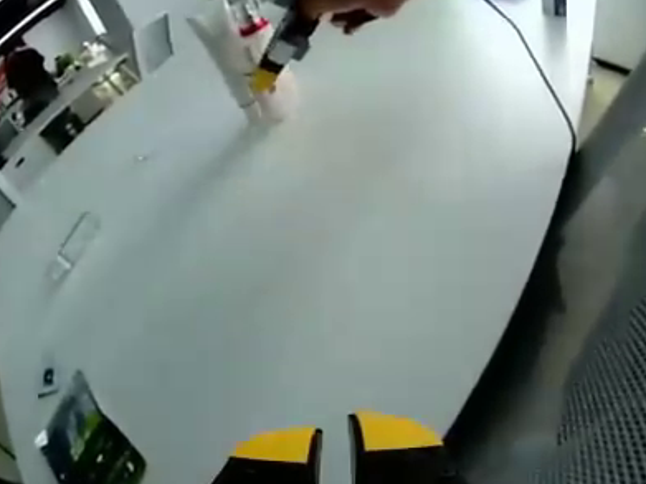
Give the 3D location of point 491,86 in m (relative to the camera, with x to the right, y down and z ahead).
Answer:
(0.207, -0.195, 0.369)

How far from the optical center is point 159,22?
144.2cm

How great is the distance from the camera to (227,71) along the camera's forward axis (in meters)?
0.39

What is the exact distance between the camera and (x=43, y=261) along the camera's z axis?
18.26 inches

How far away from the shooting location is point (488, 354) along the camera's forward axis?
0.651ft

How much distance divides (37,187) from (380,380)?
1.04 meters

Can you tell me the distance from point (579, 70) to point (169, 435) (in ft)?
2.08

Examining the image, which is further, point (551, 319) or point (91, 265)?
point (91, 265)

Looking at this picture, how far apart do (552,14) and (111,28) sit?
3.11m

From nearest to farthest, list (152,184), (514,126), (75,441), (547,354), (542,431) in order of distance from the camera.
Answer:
(542,431) → (547,354) → (75,441) → (514,126) → (152,184)

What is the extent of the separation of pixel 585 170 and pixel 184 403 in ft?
1.29

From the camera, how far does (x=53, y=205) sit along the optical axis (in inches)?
23.37

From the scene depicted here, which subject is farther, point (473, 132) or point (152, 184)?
point (152, 184)

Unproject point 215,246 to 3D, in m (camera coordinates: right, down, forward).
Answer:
(-0.105, 0.004, 0.333)

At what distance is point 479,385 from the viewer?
7.44 inches

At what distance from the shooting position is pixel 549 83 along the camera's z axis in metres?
0.35

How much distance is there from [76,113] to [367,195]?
427.1cm

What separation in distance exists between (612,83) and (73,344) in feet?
8.06

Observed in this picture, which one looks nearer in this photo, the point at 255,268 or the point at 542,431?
the point at 542,431

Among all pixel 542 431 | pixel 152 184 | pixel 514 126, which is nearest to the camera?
pixel 542 431

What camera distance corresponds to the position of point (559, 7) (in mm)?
461

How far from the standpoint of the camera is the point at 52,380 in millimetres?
296

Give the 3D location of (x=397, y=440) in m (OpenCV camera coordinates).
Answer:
(0.021, 0.056, 0.086)
